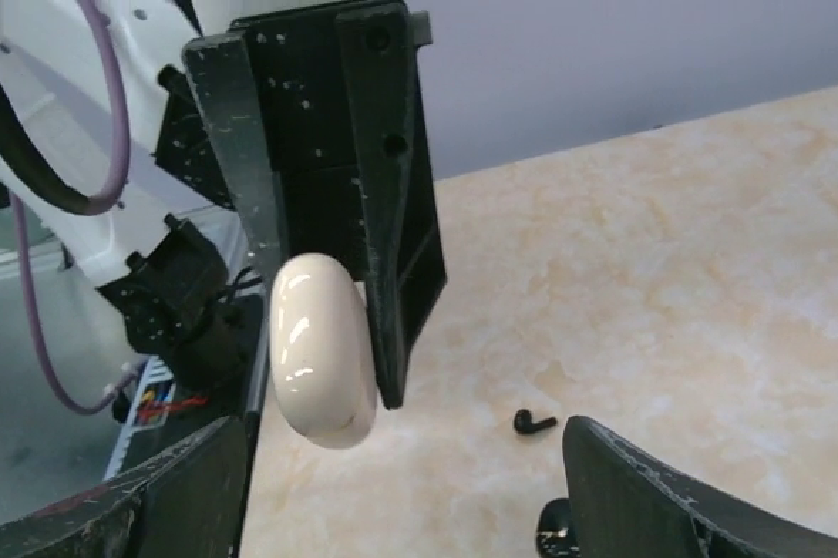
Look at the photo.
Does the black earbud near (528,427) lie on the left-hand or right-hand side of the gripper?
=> Right
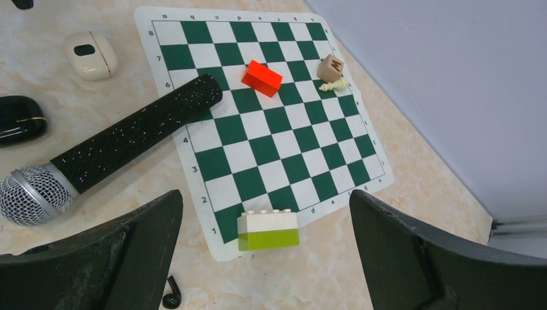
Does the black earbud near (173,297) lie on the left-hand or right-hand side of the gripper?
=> Left
